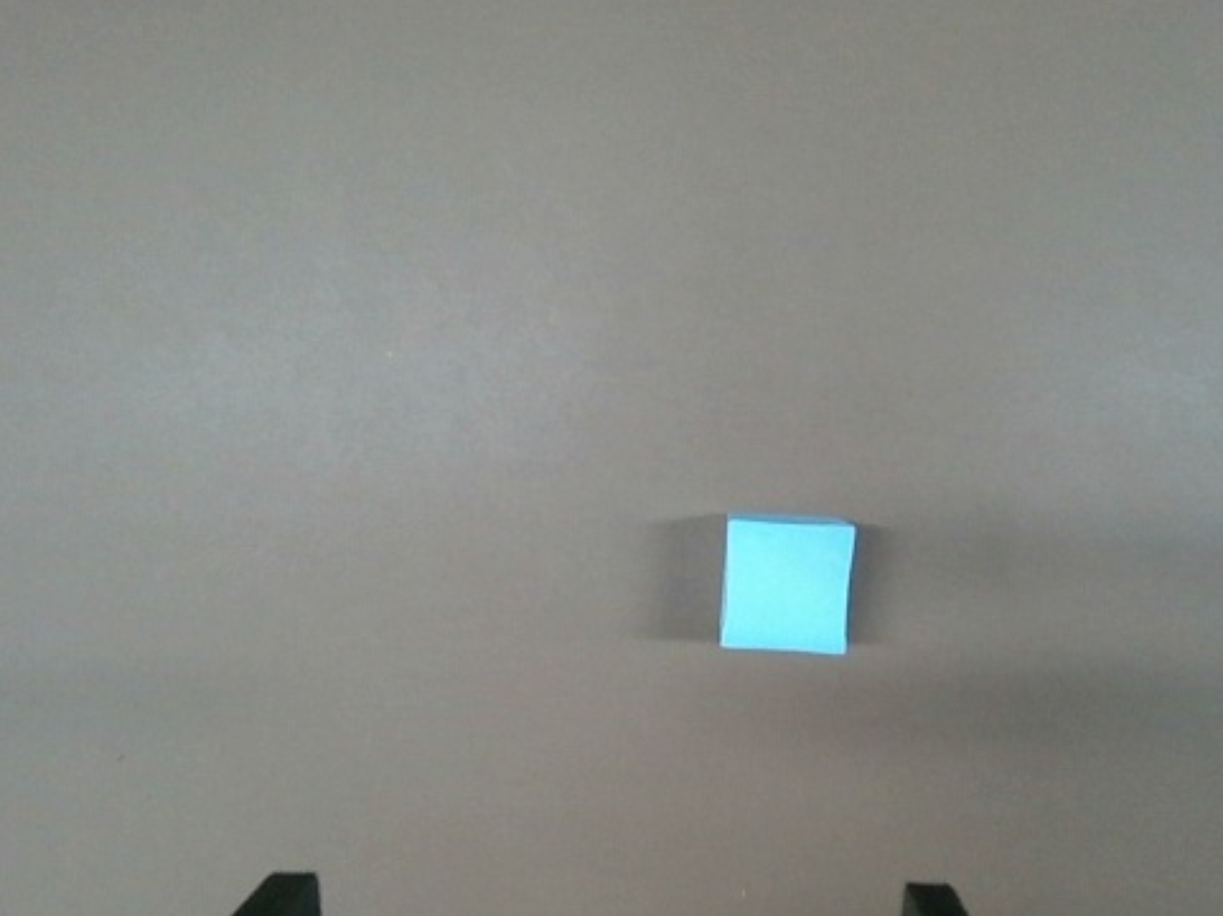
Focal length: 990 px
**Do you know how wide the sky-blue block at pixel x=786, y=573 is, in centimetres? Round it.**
approximately 6 cm

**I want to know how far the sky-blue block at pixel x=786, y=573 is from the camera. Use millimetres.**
approximately 465 mm

